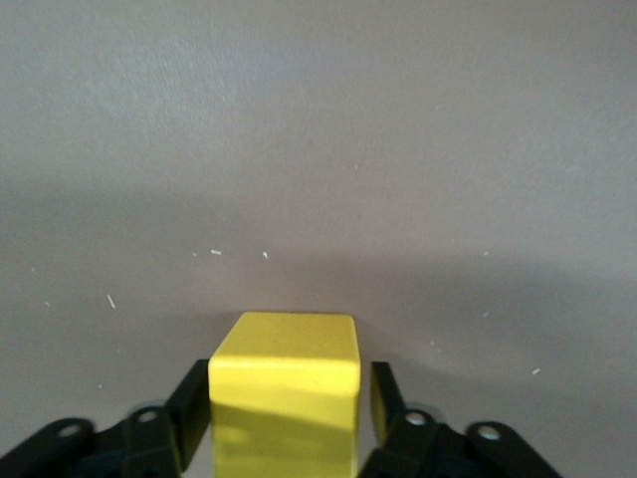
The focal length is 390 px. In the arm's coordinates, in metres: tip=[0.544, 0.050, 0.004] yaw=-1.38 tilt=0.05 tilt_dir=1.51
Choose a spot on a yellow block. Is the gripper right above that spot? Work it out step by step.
Yellow block: at (286, 382)
Going straight down, the gripper lands at: (295, 380)
Gap right in the image ≈ 0.001 m
Gap up in the image ≈ 0.018 m
Image right, in the arm's axes = (cos(yaw), sin(yaw)) = (cos(-1.38), sin(-1.38)) = (0.190, -0.982)
Image up, in the arm's axes = (-sin(yaw), cos(yaw)) = (0.982, 0.190)
Move = gap right × image right + gap up × image up = 0.001 × (0.190, -0.982) + 0.018 × (0.982, 0.190) = (0.018, 0.002) m
New position = tip + move = (0.544, 0.050) + (0.018, 0.002) = (0.562, 0.052) m
Length of the move = √(0.018² + 0.002²) = 0.018 m
Lined up (within 0.02 m)? 0.018 < 0.02, so yes
